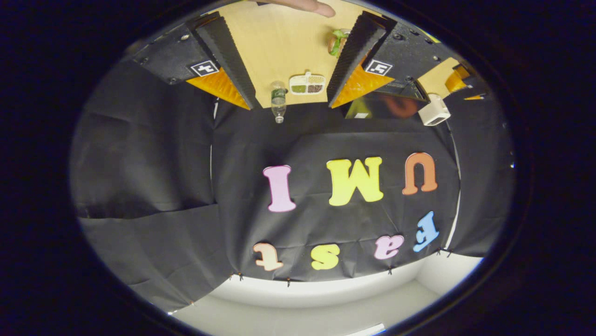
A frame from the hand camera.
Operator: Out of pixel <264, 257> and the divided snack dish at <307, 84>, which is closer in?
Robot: That would be the divided snack dish at <307, 84>.
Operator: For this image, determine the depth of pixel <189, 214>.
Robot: That's 0.636 m.
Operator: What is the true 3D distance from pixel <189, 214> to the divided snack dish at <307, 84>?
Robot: They're about 0.974 m apart.
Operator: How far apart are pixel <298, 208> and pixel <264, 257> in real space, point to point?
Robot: ~0.509 m
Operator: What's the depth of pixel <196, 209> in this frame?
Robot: Around 0.694 m.
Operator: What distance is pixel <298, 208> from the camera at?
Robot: Depth: 0.885 m.
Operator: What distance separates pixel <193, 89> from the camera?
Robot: I'd say 0.647 m.
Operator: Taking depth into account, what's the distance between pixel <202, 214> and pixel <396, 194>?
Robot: Just about 1.234 m.
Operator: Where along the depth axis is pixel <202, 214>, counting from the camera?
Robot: Roughly 0.734 m from the viewpoint.
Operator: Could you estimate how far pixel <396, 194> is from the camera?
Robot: That's 0.792 m.
